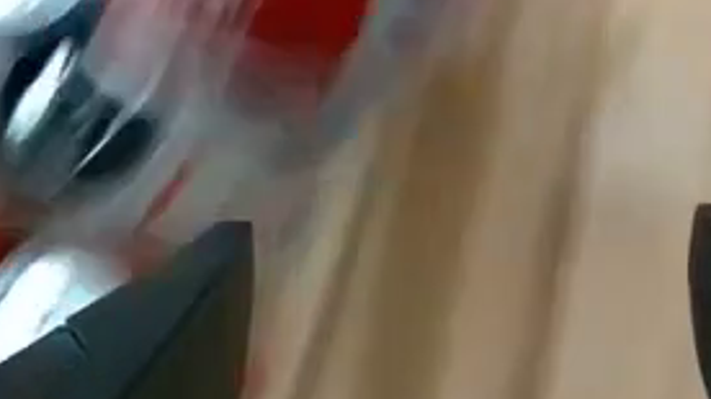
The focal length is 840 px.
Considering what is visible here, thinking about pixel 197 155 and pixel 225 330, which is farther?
pixel 197 155

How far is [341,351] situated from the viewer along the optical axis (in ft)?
1.308

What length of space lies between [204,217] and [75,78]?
0.059m

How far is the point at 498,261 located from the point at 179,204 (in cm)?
19.1

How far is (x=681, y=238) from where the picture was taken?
97mm

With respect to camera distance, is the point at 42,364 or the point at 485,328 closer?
the point at 42,364

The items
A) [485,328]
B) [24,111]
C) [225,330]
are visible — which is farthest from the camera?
[485,328]

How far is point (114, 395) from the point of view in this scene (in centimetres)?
6.6

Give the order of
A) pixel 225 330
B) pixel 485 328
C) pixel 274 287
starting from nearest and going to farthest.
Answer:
pixel 225 330, pixel 274 287, pixel 485 328

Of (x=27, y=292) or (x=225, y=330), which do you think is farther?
(x=27, y=292)

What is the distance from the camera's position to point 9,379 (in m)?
0.068

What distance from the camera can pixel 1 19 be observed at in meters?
0.262

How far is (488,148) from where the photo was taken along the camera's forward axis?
0.406m

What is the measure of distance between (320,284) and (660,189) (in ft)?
0.533

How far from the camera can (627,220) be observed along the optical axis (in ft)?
1.259

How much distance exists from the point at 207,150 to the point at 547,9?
0.238 metres

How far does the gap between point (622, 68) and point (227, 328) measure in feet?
1.138

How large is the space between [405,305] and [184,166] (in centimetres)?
18.6

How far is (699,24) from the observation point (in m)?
0.397

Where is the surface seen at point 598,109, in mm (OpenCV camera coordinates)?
(117, -44, 398)

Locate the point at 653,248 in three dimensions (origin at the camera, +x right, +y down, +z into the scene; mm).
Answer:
(134, 22, 379)

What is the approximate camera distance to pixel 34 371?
6.9 centimetres

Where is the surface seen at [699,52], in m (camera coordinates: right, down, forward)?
(0.165, -0.071, 0.394)
